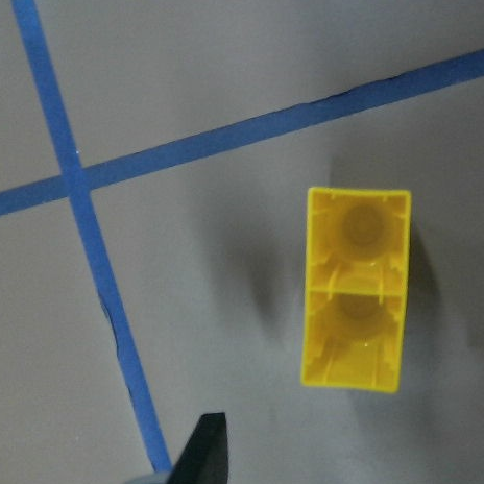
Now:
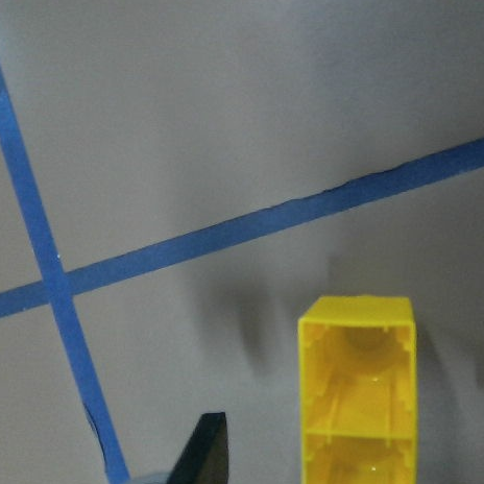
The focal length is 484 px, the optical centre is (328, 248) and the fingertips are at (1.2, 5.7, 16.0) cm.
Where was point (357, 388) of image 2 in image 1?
[354, 270]
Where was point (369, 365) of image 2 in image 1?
[365, 256]
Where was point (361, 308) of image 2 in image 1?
[362, 189]
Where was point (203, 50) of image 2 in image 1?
out of view
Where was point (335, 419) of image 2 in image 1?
[335, 282]
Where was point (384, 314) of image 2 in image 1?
[383, 190]
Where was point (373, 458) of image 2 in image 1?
[365, 337]
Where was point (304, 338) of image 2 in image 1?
[312, 207]
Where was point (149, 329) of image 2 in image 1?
[162, 223]
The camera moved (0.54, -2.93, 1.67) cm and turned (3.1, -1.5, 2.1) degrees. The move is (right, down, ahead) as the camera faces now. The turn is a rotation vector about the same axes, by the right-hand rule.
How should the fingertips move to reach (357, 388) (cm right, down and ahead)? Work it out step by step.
Same point in image 1: (354, 270)
Lens distortion: small
Without the rotation = (354, 270) rotated by (-3.1, 1.5, -2.1) degrees = (368, 295)
Shift in y = 295 − 388 = -93 px
Pixels from centre = 295 − 248 = 47 px
Depth = (focal length × move down − pixels from centre × move ahead) ÷ shift = (484 × (-2.93) − 47 × 1.67) ÷ (-93) = (-1418.12 − 78.49) ÷ (-93) = -1496.61 ÷ (-93) = 16.1 cm
Right of the camera = (x − centre x) × depth ÷ focal length = (357 − 328) × 16.1 ÷ 484 = 1.0 cm
Down from the camera = (y − centre y) × depth ÷ focal length = (388 − 248) × 16.1 ÷ 484 = 4.7 cm
Offset = (right, down, depth) − fingertips = (1.0, 4.7, 16.1) − (1.2, 5.7, 16.0) = (-0.2, -1.0, 0.1) cm
Would the fingertips close on that exact spot? maybe
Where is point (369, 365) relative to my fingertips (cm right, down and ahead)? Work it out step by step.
Same point in image 1: (365, 256)
Lens distortion: small
Without the rotation = (365, 256) rotated by (-3.1, 1.5, -2.1) degrees = (379, 281)
Shift in y = 281 − 365 = -84 px
Pixels from centre = 281 − 248 = 33 px
Depth = (focal length × move down − pixels from centre × move ahead) ÷ shift = (484 × (-2.93) − 33 × 1.67) ÷ (-84) = (-1418.12 − 55.11) ÷ (-84) = -1473.23 ÷ (-84) = 17.5 cm
Right of the camera = (x − centre x) × depth ÷ focal length = (369 − 328) × 17.5 ÷ 484 = 1.5 cm
Down from the camera = (y − centre y) × depth ÷ focal length = (365 − 248) × 17.5 ÷ 484 = 4.2 cm
Offset = (right, down, depth) − fingertips = (1.5, 4.2, 17.5) − (1.2, 5.7, 16.0) = (0.3, -1.5, 1.5) cm
Would the fingertips close on that exact spot? no
